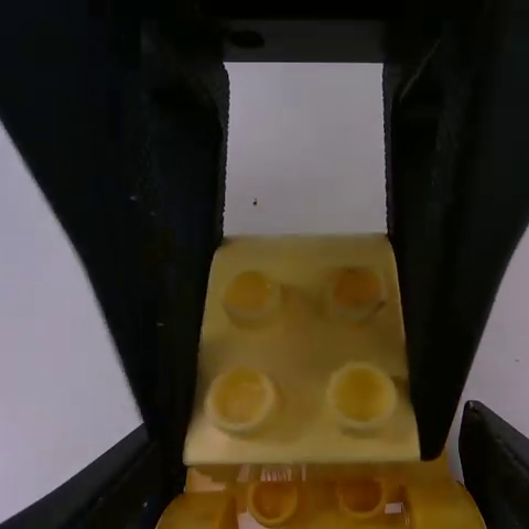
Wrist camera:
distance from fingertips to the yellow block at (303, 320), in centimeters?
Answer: 3.2 cm
